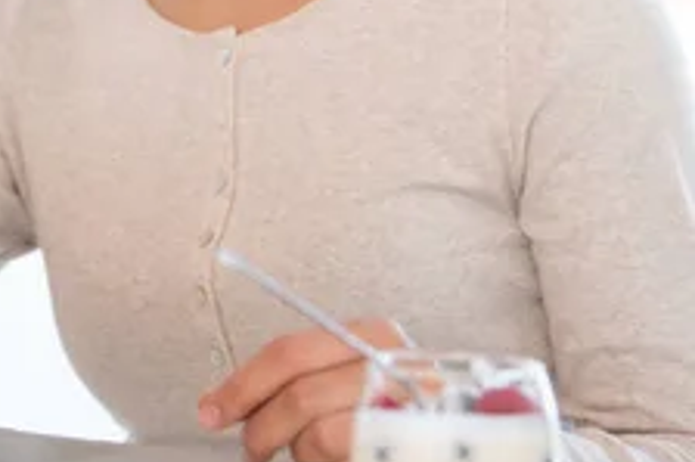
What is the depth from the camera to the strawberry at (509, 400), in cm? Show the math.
Edges: (471, 403), (536, 403)
True size parallel to the image plane ≈ 2.5 cm
Size in the image = 536 − 471 = 65 px
Focal length ≈ 2420 px
Depth = focal length × true size / size in the image = 2420 × 2.5 / 65 = 93.1 cm
